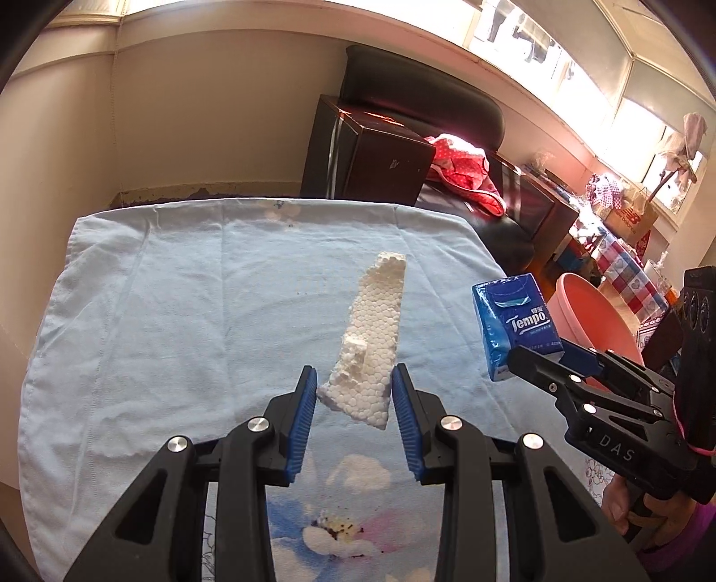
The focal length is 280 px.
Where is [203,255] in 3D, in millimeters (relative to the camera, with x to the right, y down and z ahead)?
(-141, -45, 226)

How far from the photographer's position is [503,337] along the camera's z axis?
0.163 metres

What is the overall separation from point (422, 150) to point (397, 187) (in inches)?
4.14

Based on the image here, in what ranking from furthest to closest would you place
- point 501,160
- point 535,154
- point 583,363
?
point 535,154 > point 501,160 > point 583,363

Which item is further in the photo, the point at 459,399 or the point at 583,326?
the point at 583,326

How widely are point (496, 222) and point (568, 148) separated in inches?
58.26

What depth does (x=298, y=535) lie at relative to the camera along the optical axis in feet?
0.351

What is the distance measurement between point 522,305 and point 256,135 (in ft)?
4.025

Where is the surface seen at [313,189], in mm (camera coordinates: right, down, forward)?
(-152, -410, 921)

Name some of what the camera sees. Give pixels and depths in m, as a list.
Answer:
- light blue cloth [179,314]: 0.181 m
- dark wooden cabinet [372,166]: 0.533 m
- beige wall [179,126]: 0.804 m

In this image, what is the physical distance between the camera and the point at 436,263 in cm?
31.0

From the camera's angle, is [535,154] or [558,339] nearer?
[558,339]

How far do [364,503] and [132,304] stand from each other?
0.735ft

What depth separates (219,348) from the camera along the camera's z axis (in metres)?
0.174

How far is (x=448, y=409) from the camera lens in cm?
18.7

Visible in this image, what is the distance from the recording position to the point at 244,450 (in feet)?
0.213

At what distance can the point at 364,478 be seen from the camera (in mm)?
141

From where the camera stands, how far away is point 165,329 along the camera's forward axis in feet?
0.554
